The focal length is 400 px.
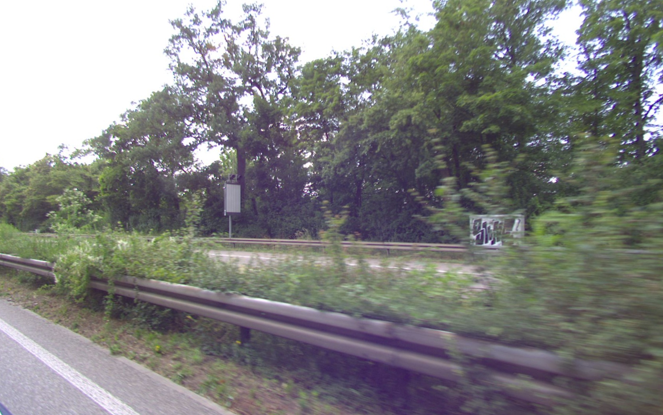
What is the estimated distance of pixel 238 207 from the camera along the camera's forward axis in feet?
96.2

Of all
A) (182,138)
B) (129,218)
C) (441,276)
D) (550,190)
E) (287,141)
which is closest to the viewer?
(441,276)

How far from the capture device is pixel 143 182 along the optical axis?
129 ft

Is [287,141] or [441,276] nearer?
[441,276]

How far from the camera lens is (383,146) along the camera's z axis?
20.0m

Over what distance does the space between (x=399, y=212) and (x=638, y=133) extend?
17.5m

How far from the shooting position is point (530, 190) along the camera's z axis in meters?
18.6

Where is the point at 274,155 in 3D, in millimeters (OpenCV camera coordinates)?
(-3887, -3432, 27090)

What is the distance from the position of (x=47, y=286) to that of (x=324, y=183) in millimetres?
18296

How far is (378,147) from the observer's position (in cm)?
1813

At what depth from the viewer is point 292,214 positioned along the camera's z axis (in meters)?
27.9

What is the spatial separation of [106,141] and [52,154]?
27.9 metres

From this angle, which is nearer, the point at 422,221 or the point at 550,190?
the point at 550,190

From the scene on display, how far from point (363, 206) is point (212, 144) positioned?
12.0 meters

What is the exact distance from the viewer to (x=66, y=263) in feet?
21.8

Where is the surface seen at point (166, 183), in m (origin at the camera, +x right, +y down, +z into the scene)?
(-16.11, -2.25, 38.12)

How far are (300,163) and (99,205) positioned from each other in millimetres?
35761

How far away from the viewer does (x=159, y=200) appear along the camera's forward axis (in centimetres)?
3869

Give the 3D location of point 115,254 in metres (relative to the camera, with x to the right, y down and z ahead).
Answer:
(-3.19, 0.68, 5.71)

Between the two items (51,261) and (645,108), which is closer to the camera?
(51,261)

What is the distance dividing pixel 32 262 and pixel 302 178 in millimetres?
19102

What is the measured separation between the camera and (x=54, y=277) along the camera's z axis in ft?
27.4

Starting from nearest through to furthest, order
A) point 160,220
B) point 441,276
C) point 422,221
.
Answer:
point 441,276
point 422,221
point 160,220
